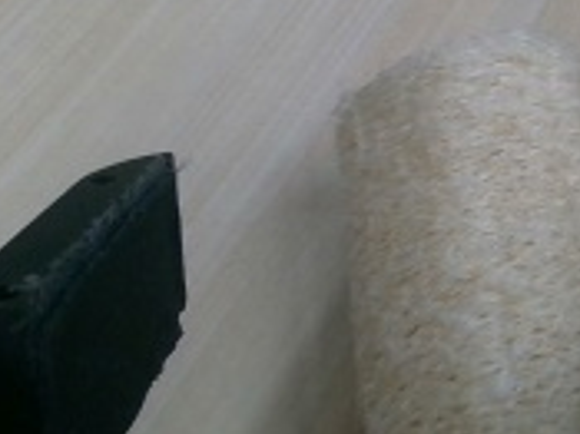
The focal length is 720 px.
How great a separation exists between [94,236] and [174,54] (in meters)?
0.099

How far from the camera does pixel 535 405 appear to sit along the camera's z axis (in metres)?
0.093

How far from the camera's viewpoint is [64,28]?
172 millimetres

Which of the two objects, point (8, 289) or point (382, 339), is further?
point (382, 339)

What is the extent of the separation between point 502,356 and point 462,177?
0.027m

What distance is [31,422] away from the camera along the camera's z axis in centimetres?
7.1

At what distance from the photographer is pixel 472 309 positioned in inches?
3.89

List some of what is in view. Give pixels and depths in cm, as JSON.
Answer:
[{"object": "loofah roll", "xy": [515, 299], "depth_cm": 9.7}]

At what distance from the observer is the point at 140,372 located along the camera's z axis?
0.289 feet

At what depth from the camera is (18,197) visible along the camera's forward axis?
158 mm

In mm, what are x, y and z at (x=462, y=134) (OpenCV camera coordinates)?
(26, -13, 107)

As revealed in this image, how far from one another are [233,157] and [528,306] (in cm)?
8.1

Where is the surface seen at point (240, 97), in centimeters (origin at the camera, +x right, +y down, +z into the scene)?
(-1.1, -2.7, 16.4)

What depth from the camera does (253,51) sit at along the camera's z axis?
0.169 meters

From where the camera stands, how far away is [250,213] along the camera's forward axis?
0.154 meters

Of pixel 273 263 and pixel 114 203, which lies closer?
pixel 114 203

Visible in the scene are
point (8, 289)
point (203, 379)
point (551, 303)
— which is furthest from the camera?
point (203, 379)

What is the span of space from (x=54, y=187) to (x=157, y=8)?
0.161 feet
